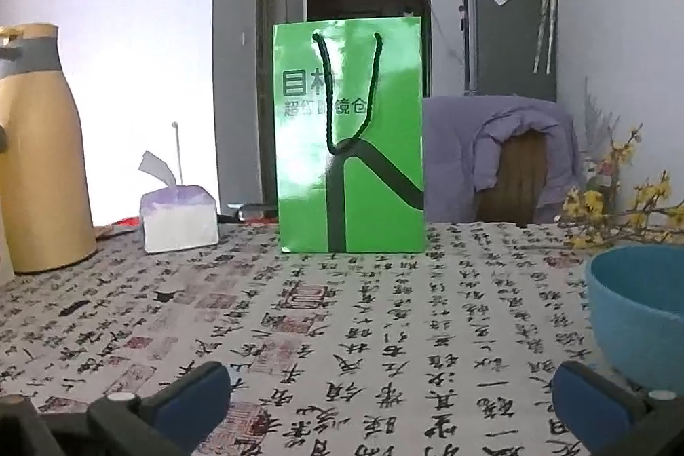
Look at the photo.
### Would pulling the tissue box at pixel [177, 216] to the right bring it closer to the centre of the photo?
yes

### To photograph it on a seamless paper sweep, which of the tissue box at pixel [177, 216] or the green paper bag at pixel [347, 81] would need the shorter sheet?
the tissue box

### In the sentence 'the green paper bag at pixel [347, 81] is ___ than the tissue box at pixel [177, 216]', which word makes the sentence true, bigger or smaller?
bigger

